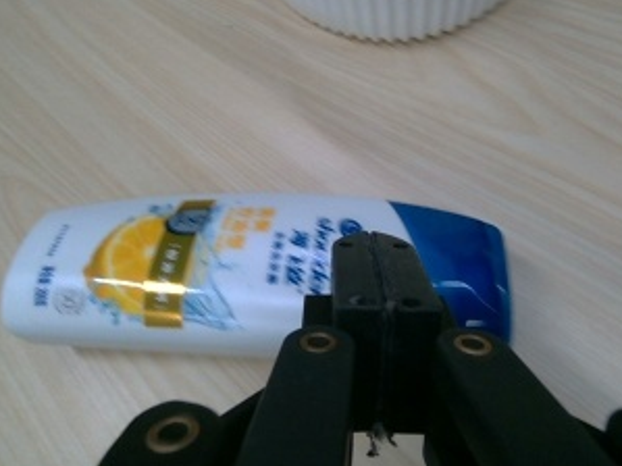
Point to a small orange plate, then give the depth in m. I don't see the small orange plate anywhere in the frame.
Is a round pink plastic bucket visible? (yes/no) No.
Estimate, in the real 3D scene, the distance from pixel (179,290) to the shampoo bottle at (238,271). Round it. 0.02 m.
